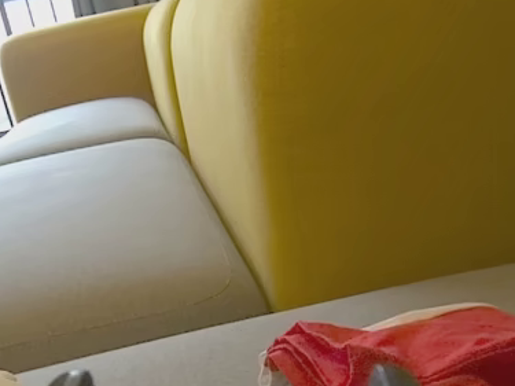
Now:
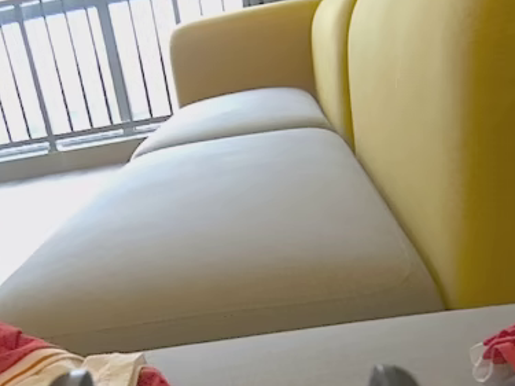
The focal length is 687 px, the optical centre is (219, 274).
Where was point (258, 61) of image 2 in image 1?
[91, 72]
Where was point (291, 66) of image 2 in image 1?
[127, 76]
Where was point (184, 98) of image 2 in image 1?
[21, 112]
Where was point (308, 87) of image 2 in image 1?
[145, 96]
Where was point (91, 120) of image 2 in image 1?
out of view
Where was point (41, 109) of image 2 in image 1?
out of view
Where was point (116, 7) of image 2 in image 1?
out of view
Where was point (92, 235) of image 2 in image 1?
out of view
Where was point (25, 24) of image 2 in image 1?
out of view
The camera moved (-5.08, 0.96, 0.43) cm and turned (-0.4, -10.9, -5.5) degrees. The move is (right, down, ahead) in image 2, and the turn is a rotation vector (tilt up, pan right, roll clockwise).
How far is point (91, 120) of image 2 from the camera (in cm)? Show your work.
Same point in image 1: out of view, so can't triangulate
Estimated depth ~ 410.4 cm
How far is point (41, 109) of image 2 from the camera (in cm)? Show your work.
Same point in image 1: out of view, so can't triangulate
Estimated depth ~ 410.6 cm
